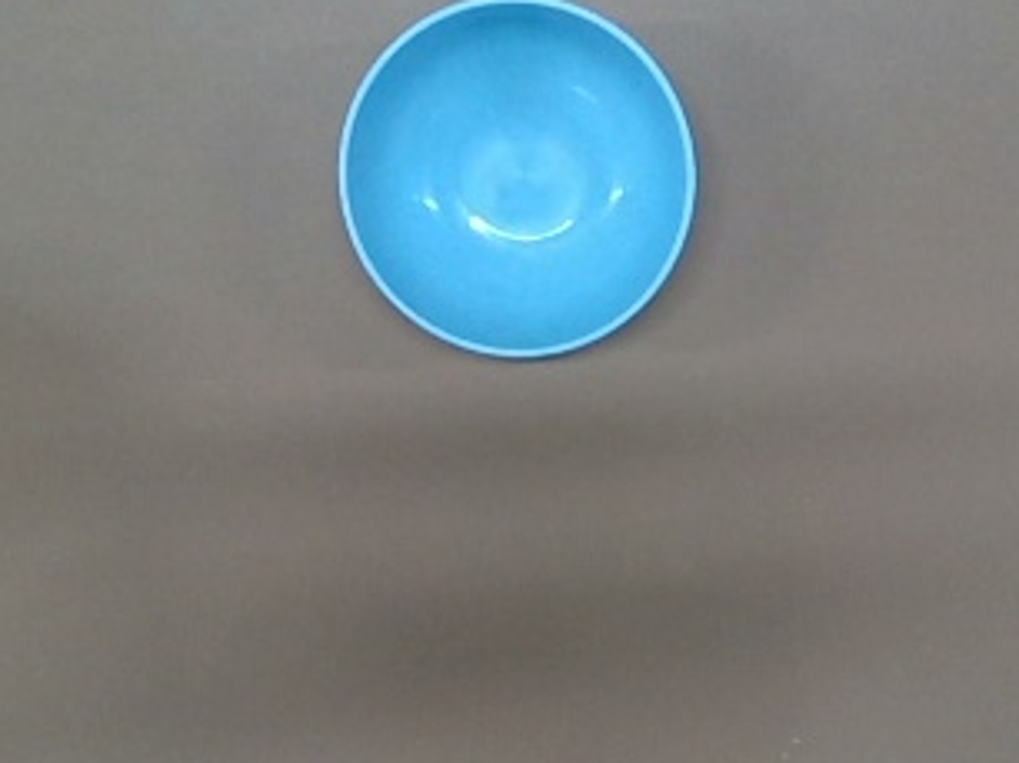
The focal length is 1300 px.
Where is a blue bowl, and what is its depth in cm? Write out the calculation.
Location: (514, 148)
Opposite edges: (341, 174), (694, 174)
Size in pixels = 694 - 341 = 353 px
Actual size ≈ 13.6 cm
Distance = focal length * actual size / size in pixels = 1300 * 13.6 / 353 = 50.1 cm
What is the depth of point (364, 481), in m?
0.574
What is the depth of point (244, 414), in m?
0.566
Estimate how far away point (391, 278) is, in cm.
50.9
